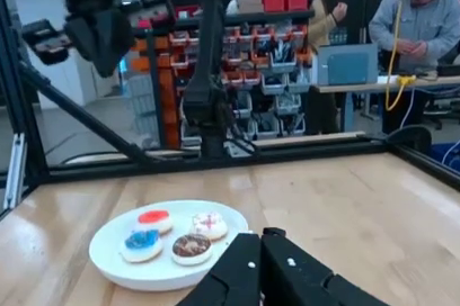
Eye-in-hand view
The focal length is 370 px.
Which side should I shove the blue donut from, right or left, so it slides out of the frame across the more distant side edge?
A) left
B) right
A) left
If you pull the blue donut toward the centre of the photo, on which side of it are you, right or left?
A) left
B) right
B) right
